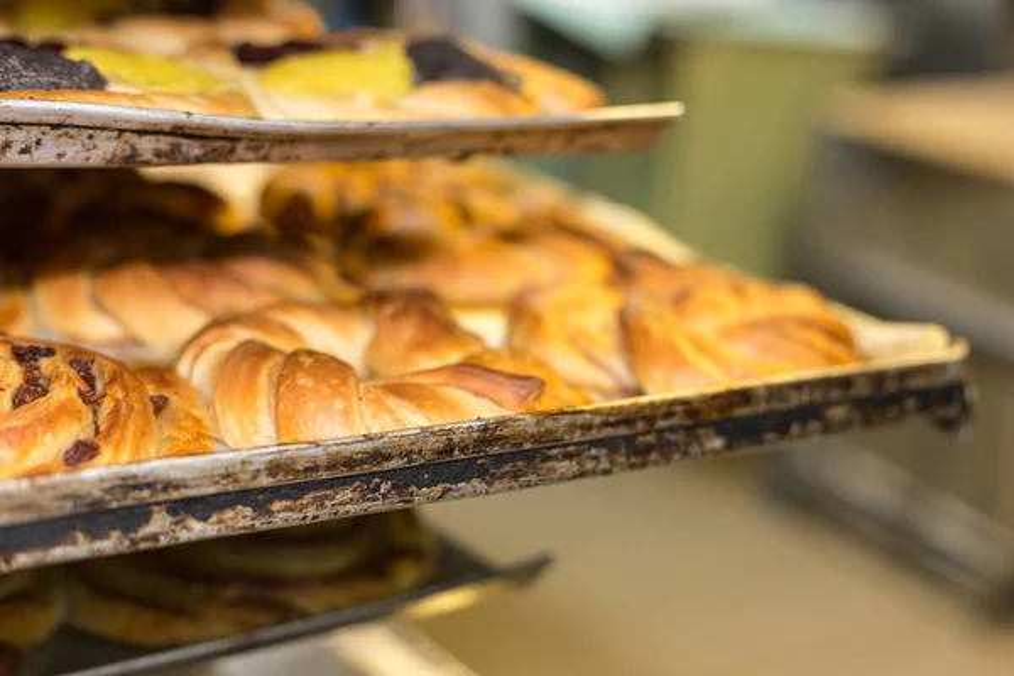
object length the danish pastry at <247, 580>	12 cm
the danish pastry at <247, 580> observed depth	62 cm
